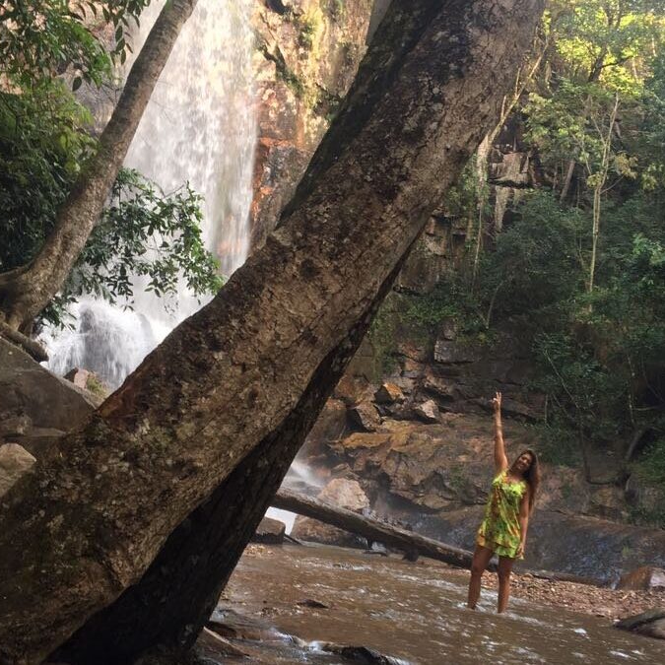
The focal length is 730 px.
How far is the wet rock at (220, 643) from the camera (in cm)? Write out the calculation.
Edge pixels: (200, 631), (248, 657)
Actual size ~ 30.3 cm
Size in the image = sqrt((248 - 200)**2 + (657 - 631)**2) = 55 px
Distance from the camera = focal length * actual size / size in the image = 730 * 30.3 / 55 = 402.2 cm
